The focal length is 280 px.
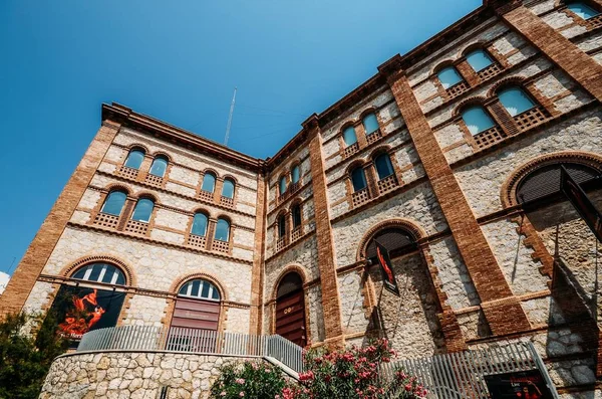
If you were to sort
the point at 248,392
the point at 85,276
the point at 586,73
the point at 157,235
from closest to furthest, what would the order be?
the point at 248,392 → the point at 586,73 → the point at 85,276 → the point at 157,235

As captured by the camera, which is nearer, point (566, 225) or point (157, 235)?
point (566, 225)

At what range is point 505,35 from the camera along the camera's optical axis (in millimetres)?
11805

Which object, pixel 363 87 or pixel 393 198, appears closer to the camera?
pixel 393 198

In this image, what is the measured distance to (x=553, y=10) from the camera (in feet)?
36.4

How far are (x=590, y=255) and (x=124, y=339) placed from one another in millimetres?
12368

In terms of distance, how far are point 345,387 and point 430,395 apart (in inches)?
85.9

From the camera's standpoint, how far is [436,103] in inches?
476

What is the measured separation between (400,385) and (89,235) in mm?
13074

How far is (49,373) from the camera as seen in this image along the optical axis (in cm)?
738

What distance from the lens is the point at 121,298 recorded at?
11500 mm

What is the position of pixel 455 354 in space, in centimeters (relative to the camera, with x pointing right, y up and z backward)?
(380, -381, -693)

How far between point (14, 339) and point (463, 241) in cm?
1331

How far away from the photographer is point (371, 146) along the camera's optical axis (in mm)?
13320

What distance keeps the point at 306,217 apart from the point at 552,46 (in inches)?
457

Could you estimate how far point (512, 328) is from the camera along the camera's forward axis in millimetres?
7000

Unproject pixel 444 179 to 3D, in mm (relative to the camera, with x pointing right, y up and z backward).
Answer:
(5052, 704, -9859)

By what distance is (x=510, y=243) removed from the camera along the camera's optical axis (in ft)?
26.2

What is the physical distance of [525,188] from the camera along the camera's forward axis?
8.45 meters

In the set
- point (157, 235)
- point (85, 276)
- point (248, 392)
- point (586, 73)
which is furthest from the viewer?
point (157, 235)

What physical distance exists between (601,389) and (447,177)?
627cm

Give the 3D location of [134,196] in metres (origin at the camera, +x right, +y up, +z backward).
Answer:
(-8.36, 0.15, -14.14)

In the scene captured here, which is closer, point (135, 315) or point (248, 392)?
point (248, 392)
